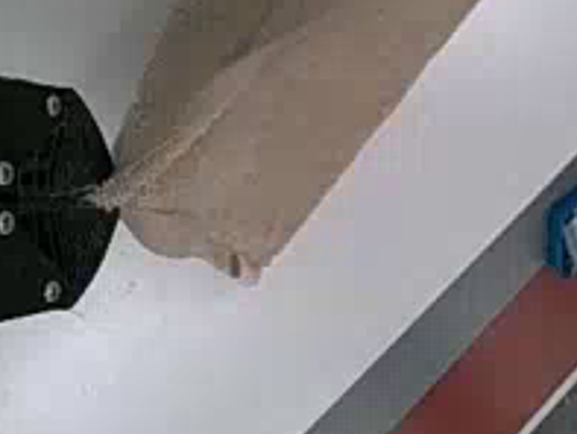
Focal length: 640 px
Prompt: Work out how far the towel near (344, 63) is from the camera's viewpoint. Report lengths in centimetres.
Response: The camera is 42.0 centimetres from the towel near (344, 63).

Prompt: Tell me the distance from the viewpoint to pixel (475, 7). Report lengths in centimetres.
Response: It's 47.3 centimetres away.

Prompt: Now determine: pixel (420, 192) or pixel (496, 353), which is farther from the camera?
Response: Pixel (496, 353) is the more distant one.

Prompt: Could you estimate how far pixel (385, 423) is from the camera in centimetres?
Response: Its depth is about 217.1 centimetres.

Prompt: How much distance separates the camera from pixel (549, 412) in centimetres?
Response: It's roughly 285.3 centimetres from the lens.

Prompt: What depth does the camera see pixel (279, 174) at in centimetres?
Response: Depth: 43.1 centimetres.

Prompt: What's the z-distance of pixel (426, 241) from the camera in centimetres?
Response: Estimated at 55.9 centimetres.

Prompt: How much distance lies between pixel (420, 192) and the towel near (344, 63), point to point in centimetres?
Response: That's roughly 15.4 centimetres.

